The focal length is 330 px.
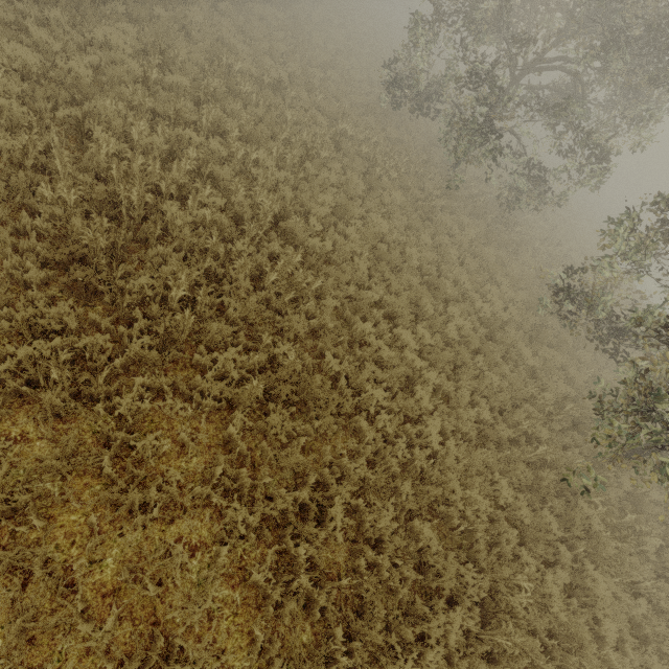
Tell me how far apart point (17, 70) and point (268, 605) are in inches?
426

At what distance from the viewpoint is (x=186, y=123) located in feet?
28.7

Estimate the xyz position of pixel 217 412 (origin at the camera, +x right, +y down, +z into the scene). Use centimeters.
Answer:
(-184, 123, 529)

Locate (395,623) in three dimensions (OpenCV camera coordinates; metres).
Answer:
(0.82, 3.87, 4.48)

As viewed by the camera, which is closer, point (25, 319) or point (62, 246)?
point (25, 319)

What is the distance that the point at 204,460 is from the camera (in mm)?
4820

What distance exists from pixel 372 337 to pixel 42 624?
19.4ft

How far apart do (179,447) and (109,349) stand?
1723 millimetres

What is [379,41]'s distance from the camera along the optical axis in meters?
28.7

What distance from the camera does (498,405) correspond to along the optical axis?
8.41m

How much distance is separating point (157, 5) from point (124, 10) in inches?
68.6

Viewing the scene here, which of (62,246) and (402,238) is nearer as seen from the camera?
(62,246)

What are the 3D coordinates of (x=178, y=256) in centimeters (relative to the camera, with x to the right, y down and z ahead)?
(-287, -143, 614)

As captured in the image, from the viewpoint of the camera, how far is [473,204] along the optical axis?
16.1m

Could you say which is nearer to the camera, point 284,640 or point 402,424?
point 284,640

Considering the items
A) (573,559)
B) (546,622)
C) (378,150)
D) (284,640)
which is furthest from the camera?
(378,150)

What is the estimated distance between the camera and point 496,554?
5.75 m

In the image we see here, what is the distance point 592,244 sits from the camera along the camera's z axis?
2561cm

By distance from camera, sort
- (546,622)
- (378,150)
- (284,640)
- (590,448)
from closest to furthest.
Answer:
(284,640) < (546,622) < (590,448) < (378,150)

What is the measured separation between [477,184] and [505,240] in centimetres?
493

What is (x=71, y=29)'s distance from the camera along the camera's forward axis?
8.46m

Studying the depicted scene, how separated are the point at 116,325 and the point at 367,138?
13.3 metres
